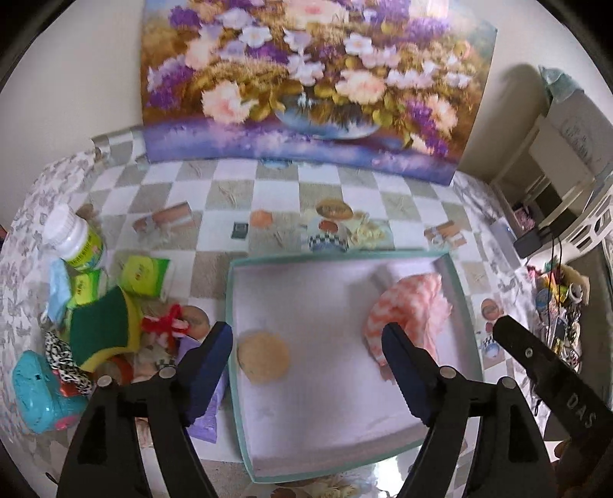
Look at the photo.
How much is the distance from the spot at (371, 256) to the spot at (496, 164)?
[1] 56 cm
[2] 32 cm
1

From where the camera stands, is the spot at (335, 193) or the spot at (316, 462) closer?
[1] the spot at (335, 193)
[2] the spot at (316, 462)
2

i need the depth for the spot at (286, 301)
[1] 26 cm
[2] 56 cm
1

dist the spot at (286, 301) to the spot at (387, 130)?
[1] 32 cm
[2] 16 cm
1

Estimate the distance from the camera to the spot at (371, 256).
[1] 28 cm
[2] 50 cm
1

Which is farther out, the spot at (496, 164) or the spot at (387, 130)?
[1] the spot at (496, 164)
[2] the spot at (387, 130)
1

